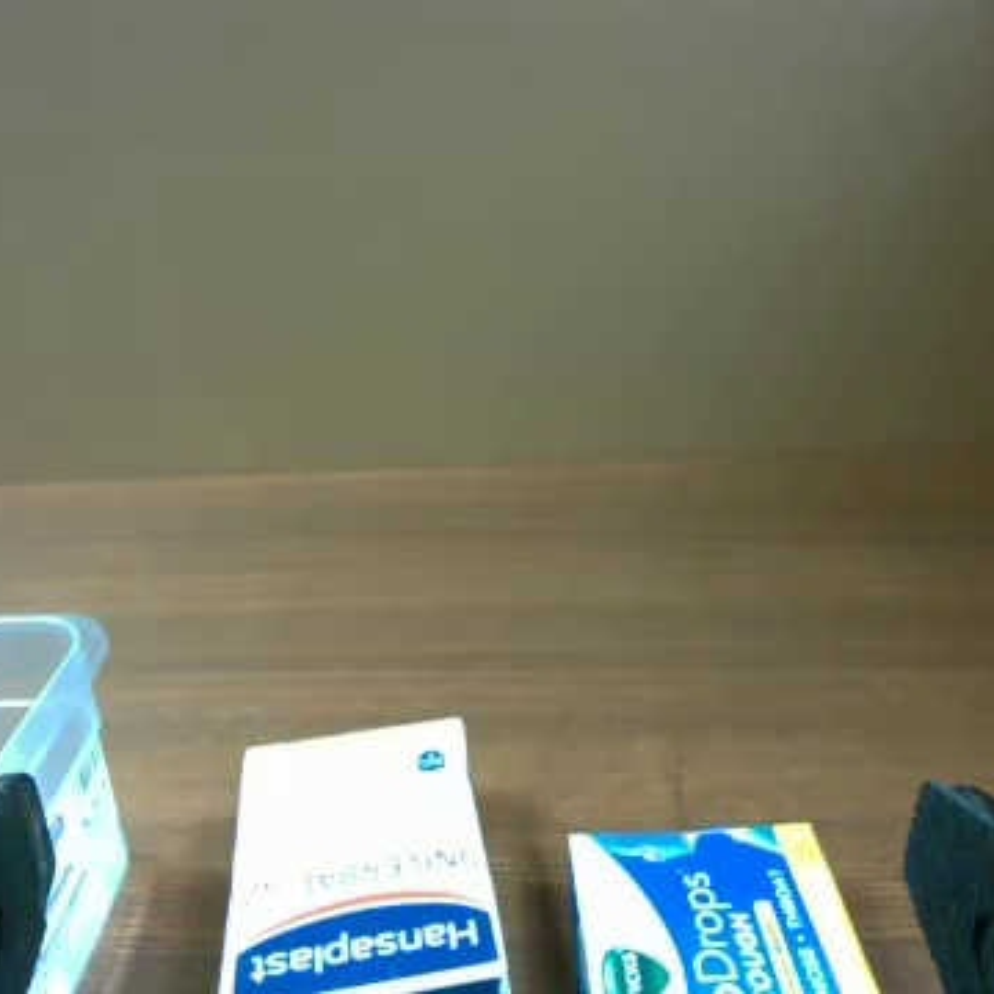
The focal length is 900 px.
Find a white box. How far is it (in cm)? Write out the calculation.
Position in the image: (360, 898)
Opposite edges: (236, 855), (484, 855)
Span in pixels = 484 - 236 = 248 px
True span ≈ 7.9 cm
Distance from the camera = focal length × true span / span in pixels = 900 × 7.9 / 248 = 28.7 cm
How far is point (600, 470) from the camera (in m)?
0.629
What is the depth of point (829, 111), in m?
0.537
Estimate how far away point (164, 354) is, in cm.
60.5
